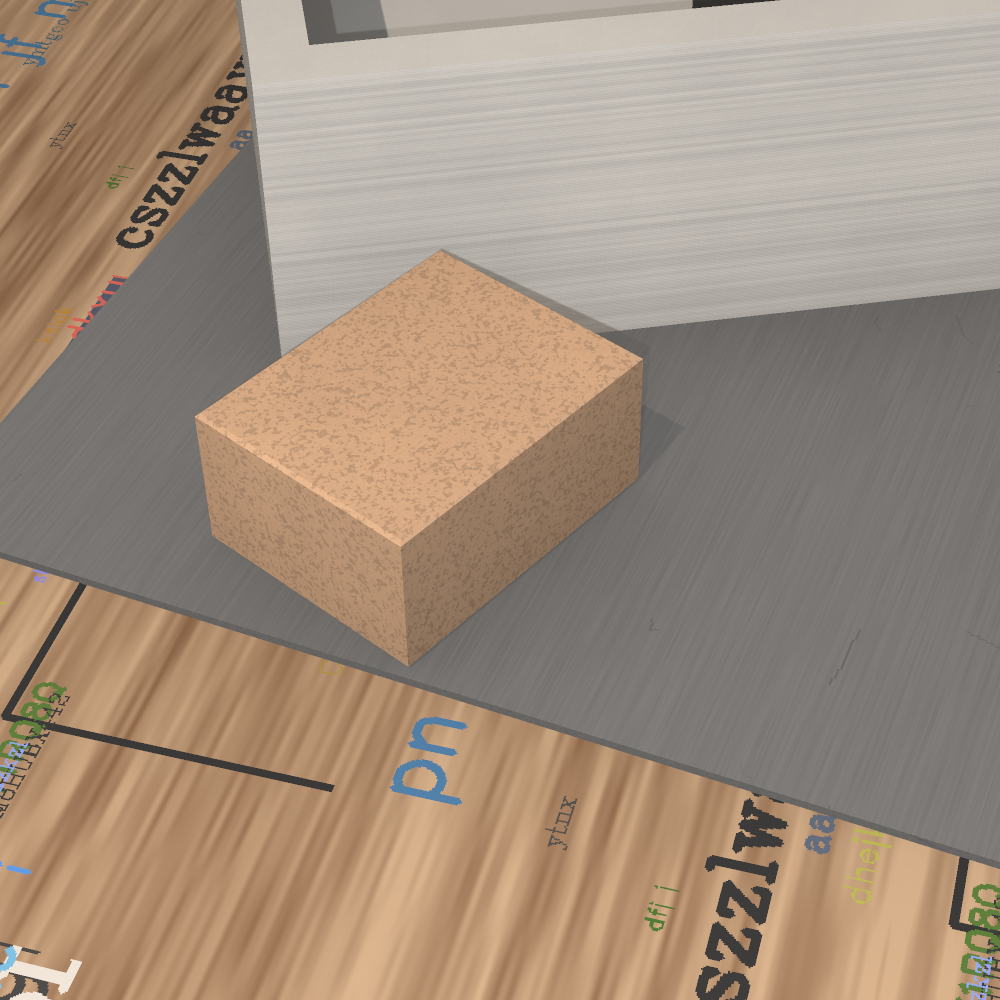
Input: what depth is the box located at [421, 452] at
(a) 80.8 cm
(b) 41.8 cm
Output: (b)
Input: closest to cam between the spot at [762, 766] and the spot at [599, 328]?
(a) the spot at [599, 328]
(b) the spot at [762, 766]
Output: (b)
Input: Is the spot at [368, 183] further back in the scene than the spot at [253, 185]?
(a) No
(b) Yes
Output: (a)
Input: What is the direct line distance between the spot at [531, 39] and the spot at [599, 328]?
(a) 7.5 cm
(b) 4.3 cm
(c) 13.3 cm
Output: (a)
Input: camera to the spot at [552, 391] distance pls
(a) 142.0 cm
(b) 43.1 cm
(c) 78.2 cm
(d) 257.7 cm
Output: (b)
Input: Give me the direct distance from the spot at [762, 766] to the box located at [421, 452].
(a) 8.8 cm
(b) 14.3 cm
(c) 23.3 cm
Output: (a)
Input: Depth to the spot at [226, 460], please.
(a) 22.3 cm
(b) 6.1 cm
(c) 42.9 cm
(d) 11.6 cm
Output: (c)
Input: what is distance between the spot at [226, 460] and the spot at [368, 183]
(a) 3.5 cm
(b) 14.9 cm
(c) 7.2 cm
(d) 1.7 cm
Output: (c)
